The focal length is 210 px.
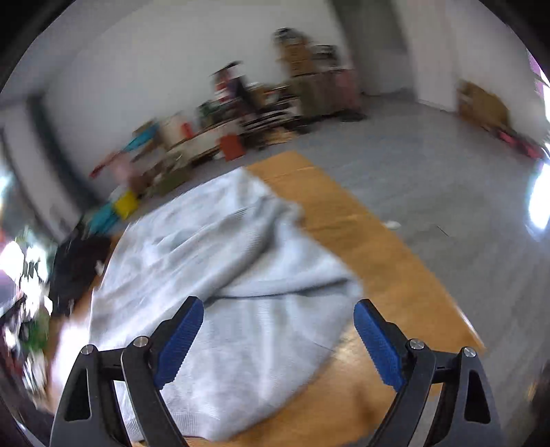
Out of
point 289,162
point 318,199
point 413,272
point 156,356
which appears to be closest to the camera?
point 156,356

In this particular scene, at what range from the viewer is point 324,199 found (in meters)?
0.420

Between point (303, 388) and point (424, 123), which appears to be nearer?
point (303, 388)

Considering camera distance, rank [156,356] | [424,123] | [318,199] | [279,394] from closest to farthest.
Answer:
[156,356], [279,394], [318,199], [424,123]

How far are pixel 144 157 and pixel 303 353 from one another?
8.715ft

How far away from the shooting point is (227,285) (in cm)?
29.7

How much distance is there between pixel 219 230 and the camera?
379mm

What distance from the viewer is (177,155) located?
6.839 ft

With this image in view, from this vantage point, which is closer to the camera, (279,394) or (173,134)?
(279,394)

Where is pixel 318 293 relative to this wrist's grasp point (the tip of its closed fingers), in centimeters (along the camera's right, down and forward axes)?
(5.3, 3.3, 12.8)

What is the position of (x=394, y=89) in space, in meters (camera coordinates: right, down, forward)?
(2.305, -2.903, 2.854)

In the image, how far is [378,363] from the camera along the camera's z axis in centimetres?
7.7

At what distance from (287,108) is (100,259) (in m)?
2.345

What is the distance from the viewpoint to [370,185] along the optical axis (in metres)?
1.218

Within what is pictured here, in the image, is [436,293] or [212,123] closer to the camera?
[436,293]

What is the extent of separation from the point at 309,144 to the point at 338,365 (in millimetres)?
2080

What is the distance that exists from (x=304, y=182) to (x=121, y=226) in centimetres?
253.5

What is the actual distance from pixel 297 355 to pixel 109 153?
3.378m

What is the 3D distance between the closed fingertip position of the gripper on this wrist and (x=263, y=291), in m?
0.151

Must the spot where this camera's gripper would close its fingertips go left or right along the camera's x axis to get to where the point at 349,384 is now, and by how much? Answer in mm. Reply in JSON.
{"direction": "right", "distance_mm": 76}

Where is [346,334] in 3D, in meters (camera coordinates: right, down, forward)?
(0.081, 0.110, 0.215)

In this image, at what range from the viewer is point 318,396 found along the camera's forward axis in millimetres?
174

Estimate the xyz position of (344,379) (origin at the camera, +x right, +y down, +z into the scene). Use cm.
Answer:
(7.3, 15.0, 18.0)

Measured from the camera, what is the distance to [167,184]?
212.0 cm

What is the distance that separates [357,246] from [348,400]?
0.219m

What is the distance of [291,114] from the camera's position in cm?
213.8

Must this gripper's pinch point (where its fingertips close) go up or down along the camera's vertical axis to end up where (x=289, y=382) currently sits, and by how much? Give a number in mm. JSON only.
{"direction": "down", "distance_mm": 116}
